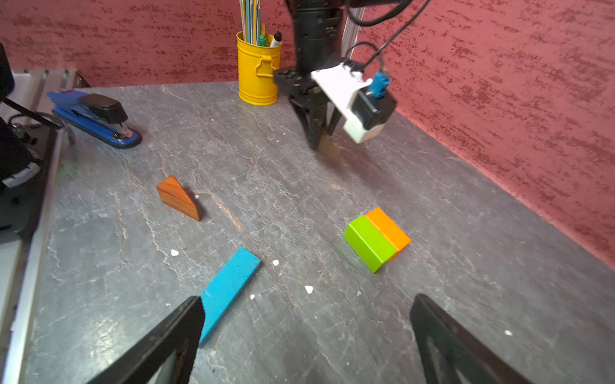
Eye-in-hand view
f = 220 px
1. Before I do anything, I need to know how wide the green block seen at (370, 244) is. Use a full sentence.
The green block seen at (370, 244) is approximately 3.9 centimeters in width.
2. What's the depth to the green block seen at (370, 244)? Use a full sentence.
Seen from the camera, the green block seen at (370, 244) lies at a depth of 26.8 centimeters.
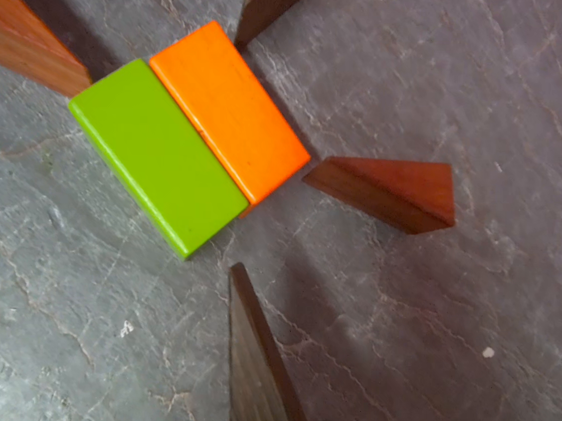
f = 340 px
3. Before I do anything, I need to know how wide the orange block seen at (207, 77) is. Use a full sentence.
The orange block seen at (207, 77) is approximately 2.9 centimeters in width.
4. What's the depth to the green block seen at (140, 131)? Use a full sentence.
Seen from the camera, the green block seen at (140, 131) lies at a depth of 11.3 centimeters.
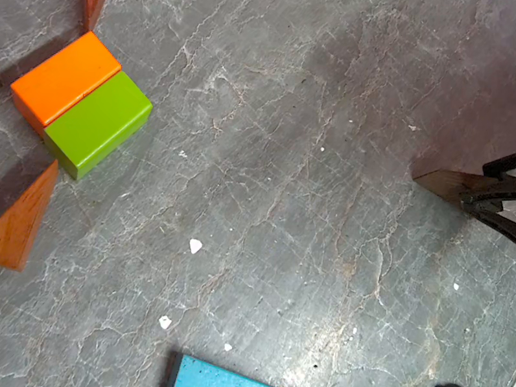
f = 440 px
5. What's the depth to the green block seen at (86, 134)? Use a full sentence.
Seen from the camera, the green block seen at (86, 134) lies at a depth of 25.7 centimeters.
